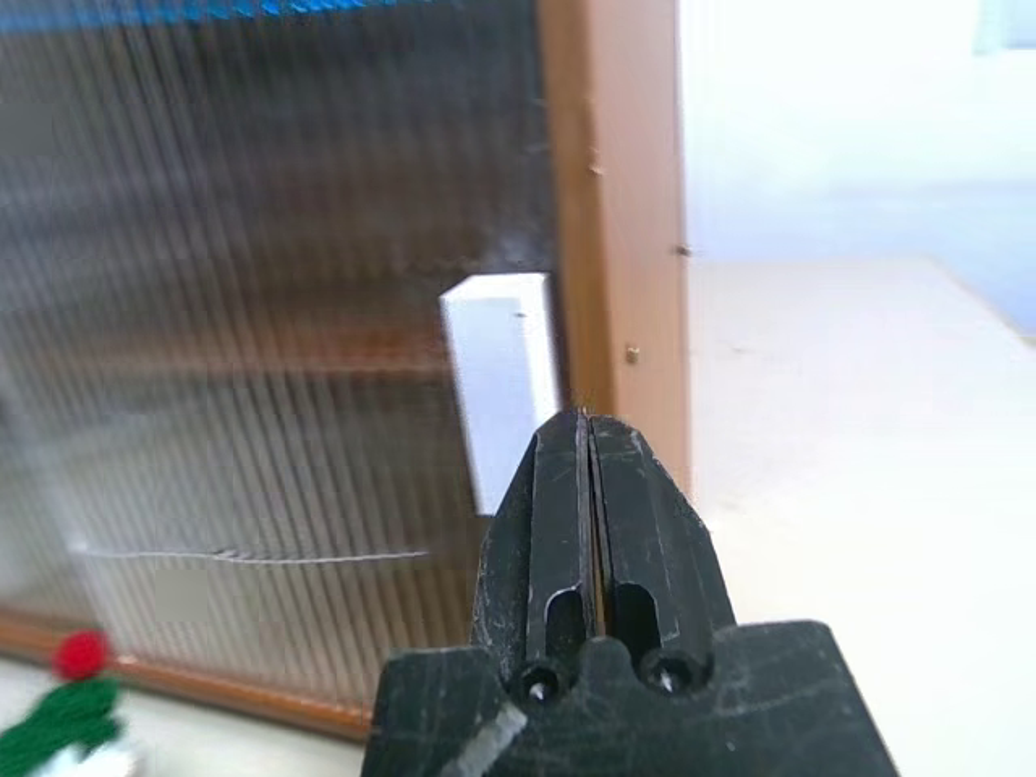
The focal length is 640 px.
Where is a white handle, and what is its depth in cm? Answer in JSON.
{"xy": [504, 384], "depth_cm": 13.8}
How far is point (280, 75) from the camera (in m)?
0.15
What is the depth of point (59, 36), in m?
0.17
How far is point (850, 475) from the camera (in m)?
0.37
